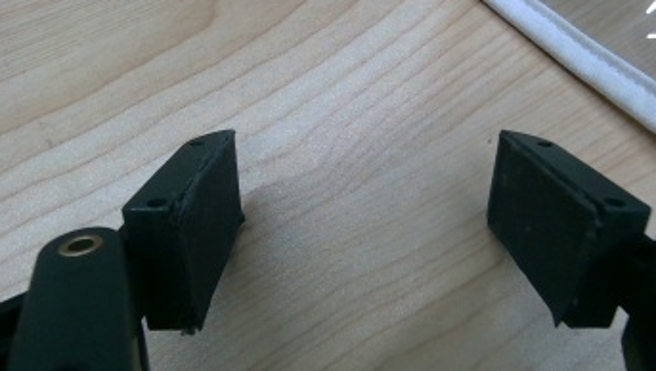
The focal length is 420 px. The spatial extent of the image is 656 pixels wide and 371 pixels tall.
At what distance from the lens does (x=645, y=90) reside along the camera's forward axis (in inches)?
4.44

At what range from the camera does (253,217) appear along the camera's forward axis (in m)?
0.11

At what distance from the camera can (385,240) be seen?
105 mm

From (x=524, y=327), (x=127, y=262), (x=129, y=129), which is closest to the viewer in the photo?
(x=127, y=262)

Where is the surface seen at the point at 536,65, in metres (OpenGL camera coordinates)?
(0.065, 0.037, -0.127)

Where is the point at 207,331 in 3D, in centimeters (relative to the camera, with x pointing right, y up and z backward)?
(-2.7, -3.3, -9.6)

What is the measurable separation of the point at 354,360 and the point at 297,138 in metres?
0.06

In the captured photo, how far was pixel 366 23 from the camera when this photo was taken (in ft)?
0.44

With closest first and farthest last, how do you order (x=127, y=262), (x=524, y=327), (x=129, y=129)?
(x=127, y=262)
(x=524, y=327)
(x=129, y=129)

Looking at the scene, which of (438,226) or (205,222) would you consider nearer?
(205,222)

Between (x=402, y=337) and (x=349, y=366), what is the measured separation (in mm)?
14

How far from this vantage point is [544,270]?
0.08 meters

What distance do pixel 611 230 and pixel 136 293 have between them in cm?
7.4

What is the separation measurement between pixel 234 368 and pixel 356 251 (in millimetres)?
38

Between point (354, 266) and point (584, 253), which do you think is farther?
point (354, 266)

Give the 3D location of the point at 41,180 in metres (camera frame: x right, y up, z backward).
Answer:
(-0.077, 0.001, -0.112)

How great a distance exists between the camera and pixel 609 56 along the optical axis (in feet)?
0.39

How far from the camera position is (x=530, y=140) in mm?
85

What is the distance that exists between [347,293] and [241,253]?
0.03 m

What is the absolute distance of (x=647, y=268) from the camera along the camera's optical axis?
6.2 cm

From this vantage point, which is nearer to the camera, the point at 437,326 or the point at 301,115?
the point at 437,326

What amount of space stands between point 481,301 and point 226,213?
0.204 ft

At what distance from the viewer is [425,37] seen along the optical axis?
0.13 m
